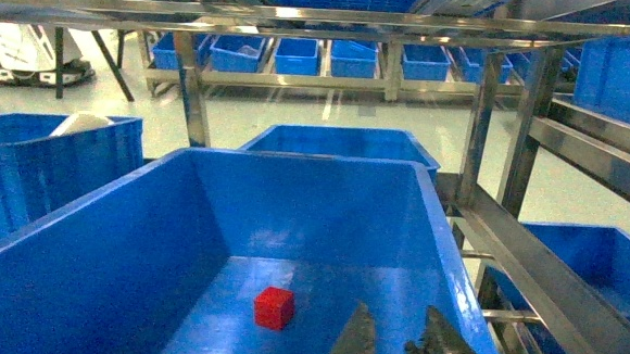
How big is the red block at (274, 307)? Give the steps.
True span: about 4.9 cm
Edge pixels: (274, 288), (274, 329)
Span in pixels = 329 - 288 = 41 px
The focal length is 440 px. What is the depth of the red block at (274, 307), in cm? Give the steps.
Distance = focal length * true span / span in pixels = 440 * 4.9 / 41 = 52.6 cm
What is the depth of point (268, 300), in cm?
51.6
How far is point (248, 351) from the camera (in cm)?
48.5
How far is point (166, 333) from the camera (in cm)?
49.9
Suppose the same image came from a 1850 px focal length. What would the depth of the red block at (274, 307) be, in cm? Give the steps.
Distance = focal length * true span / span in pixels = 1850 * 4.9 / 41 = 221.1 cm
